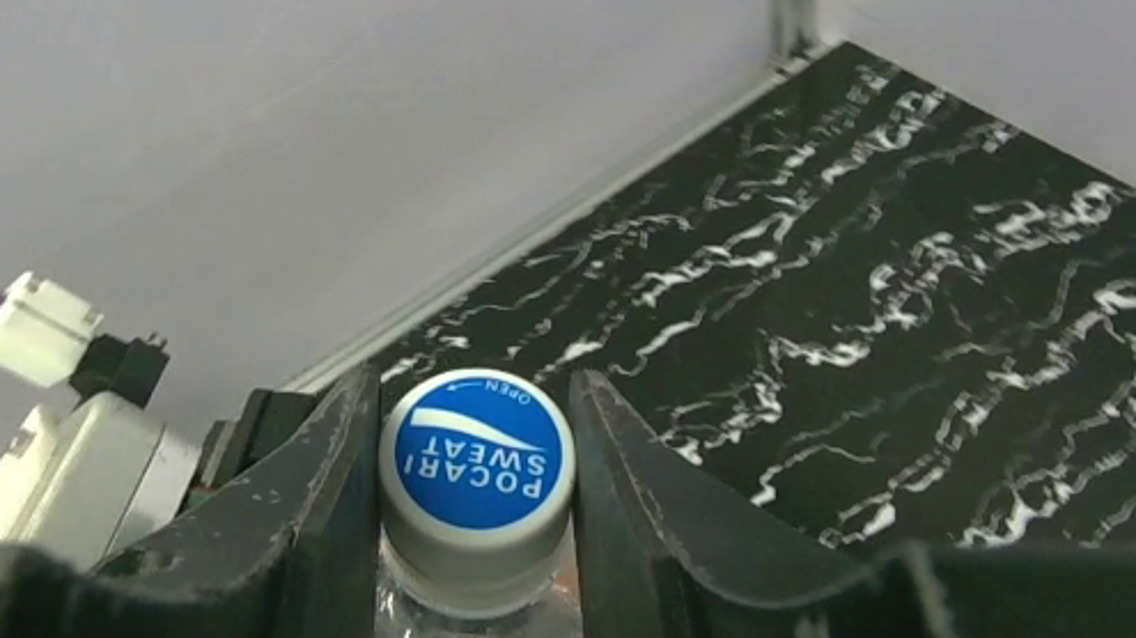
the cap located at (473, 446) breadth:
0.025 m
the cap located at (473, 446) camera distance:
0.127 m
